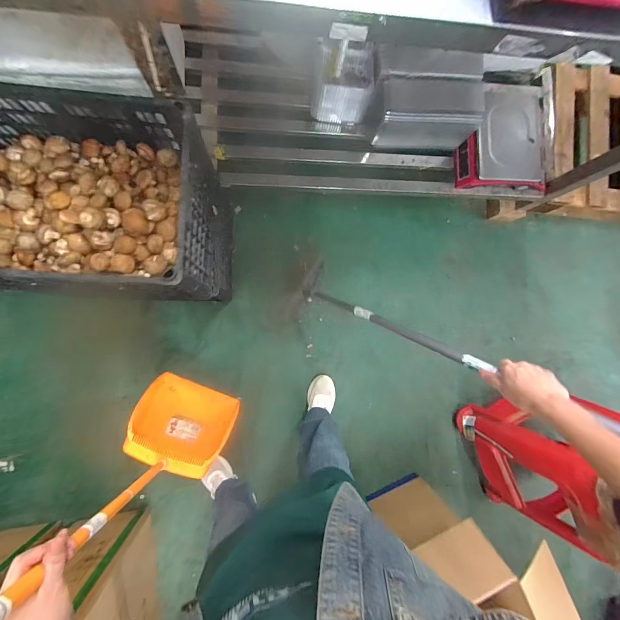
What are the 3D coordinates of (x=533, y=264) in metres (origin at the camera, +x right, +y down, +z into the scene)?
(1.020, -0.210, 1.417)

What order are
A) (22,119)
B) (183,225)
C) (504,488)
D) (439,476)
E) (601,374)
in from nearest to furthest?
(183,225) → (22,119) → (504,488) → (439,476) → (601,374)

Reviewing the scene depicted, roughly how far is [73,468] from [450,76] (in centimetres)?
189.5

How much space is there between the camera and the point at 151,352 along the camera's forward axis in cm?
118.2

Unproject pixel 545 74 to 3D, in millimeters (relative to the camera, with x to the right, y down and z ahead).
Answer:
(929, -929, 1221)

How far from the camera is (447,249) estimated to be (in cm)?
134.3

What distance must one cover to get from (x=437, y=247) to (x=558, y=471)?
2.895 feet

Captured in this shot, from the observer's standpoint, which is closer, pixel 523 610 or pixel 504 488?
pixel 523 610

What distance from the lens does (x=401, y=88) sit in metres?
0.98

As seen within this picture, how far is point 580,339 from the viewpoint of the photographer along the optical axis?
1.43 metres

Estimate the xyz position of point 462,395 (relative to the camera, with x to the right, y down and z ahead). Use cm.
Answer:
(63.2, 35.2, 128.1)

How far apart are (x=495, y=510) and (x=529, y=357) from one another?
632 mm

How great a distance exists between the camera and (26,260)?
0.71 meters

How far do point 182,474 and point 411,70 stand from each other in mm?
1448

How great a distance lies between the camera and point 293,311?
3.780 feet

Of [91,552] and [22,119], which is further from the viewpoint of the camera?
[91,552]

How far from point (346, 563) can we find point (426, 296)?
116.6cm

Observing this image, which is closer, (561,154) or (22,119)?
(22,119)

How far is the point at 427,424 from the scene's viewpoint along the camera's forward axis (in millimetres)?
1263

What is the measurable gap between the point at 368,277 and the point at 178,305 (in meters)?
0.74

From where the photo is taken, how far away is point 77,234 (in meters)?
0.70

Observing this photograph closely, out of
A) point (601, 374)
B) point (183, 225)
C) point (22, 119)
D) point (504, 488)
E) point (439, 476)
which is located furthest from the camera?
point (601, 374)

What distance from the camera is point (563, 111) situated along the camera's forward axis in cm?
127.5
